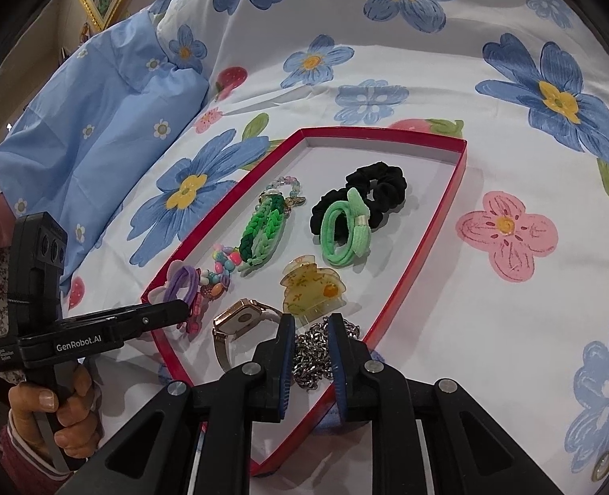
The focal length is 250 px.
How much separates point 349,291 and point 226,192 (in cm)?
20.5

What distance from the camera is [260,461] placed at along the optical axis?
0.337ft

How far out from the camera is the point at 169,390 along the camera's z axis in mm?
60

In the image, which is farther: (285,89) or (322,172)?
(285,89)

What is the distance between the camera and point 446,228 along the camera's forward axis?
159mm

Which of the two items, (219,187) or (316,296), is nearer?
(316,296)

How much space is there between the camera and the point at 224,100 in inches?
18.90

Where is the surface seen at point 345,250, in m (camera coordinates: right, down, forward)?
(0.029, 0.002, 0.170)

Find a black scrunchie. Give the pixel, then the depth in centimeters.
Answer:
[377, 187], 18.4 centimeters

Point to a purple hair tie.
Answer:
[181,283]

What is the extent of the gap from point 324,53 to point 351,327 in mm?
451

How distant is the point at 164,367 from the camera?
6.57 inches

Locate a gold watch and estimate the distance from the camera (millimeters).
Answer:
(241, 321), 165 millimeters

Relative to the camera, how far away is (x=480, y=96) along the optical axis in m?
0.212

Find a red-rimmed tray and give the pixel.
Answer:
(414,260)

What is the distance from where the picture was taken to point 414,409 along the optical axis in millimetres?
59

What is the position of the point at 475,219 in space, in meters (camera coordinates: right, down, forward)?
(0.128, -0.023, 0.152)

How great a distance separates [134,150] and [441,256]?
24.64 inches

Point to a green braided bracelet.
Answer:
[263, 231]

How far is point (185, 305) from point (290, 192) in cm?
15.5

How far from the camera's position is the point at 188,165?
0.405 meters

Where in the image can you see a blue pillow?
(95, 115)
